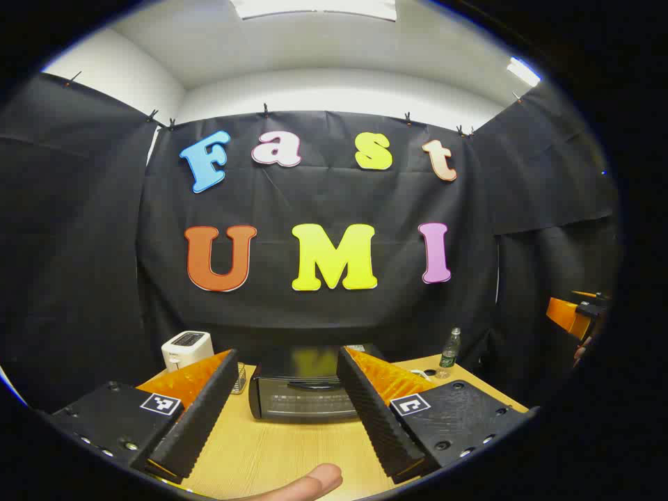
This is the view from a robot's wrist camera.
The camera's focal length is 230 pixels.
Taking the spot at pixel (397, 319) as the reference, the spot at pixel (344, 103) is farther away by 260 millimetres.
In this photo, of the spot at pixel (153, 249) and the spot at pixel (404, 346), the more distant one is the spot at pixel (404, 346).
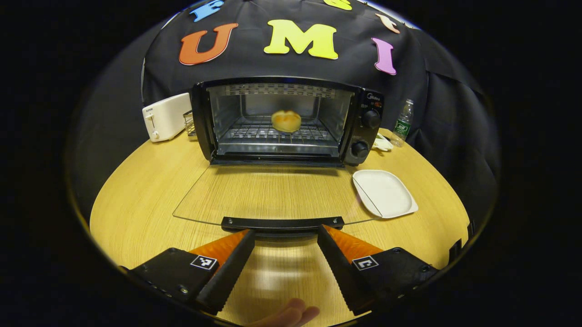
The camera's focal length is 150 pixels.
Taking the spot at pixel (233, 256) as the reference, the spot at pixel (243, 200) is farther away by 132 millimetres.
In this photo, of the spot at pixel (167, 148) and the spot at pixel (206, 156), the more distant one is the spot at pixel (167, 148).
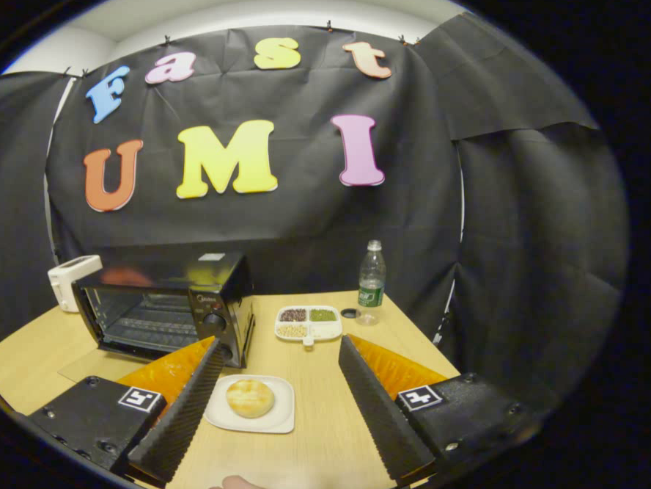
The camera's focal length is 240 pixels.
Taking the spot at pixel (344, 366) as the reference, the spot at pixel (129, 173) is farther away by 514 millimetres.
In this photo, of the spot at pixel (232, 255) and the spot at pixel (284, 252), the more distant one is the spot at pixel (284, 252).
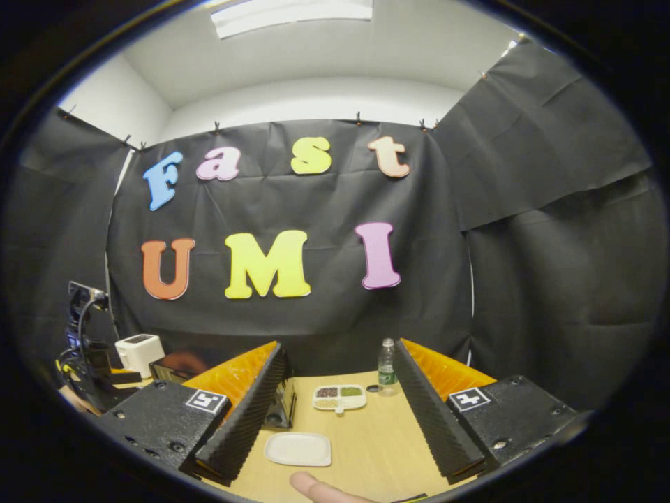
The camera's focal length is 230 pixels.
Taking the spot at pixel (470, 325) as the reference, the spot at pixel (250, 142) is farther away by 181 millimetres.
In this photo, of the spot at pixel (380, 114) and the spot at pixel (271, 156), the more distant one is the spot at pixel (380, 114).
